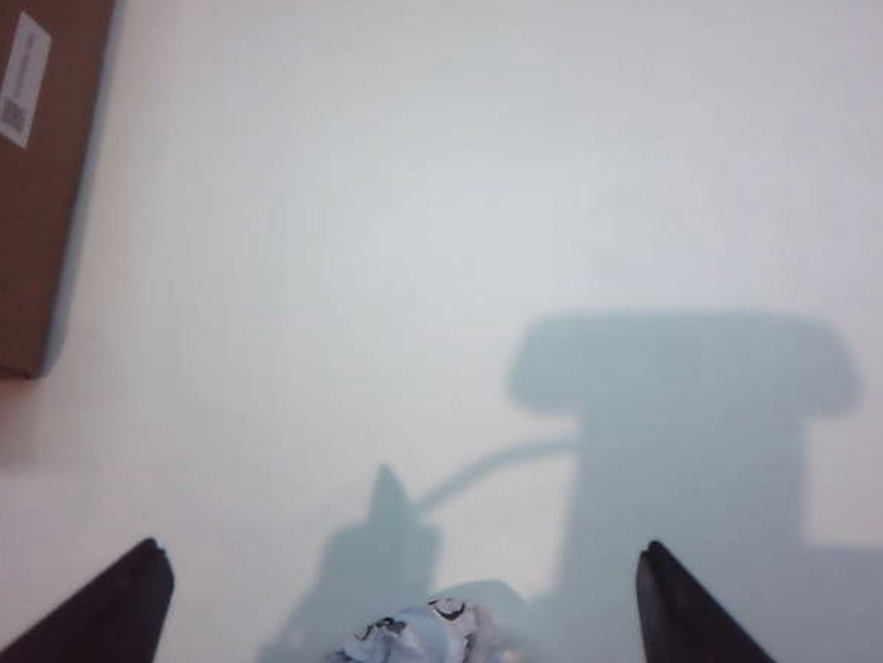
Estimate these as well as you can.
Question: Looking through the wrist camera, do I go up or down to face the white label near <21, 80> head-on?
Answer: Up.

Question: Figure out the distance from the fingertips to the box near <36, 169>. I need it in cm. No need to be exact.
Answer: Approximately 19 centimetres.

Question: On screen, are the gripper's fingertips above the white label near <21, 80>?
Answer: No.

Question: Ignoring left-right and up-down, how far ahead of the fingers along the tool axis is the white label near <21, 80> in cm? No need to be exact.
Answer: Approximately 15 centimetres.

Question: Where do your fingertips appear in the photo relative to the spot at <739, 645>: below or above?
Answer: Above.

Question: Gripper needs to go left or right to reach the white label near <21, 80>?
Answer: Left.

